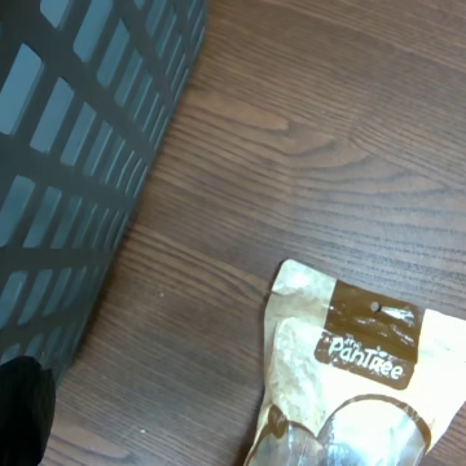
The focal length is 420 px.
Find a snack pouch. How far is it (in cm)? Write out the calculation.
Location: (372, 357)
Endpoints: (265, 361), (452, 417)
Size in pixels = √((452 - 265)² + (417 - 361)²) = 195 px
Real size ≈ 14.2 cm
Depth = focal length · real size / size in pixels = 420 · 14.2 / 195 = 30.6 cm
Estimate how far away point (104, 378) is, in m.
0.33
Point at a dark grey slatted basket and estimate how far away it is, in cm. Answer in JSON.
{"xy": [7, 96], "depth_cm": 12.3}
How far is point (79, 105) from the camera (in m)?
0.17
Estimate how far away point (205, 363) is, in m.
0.32
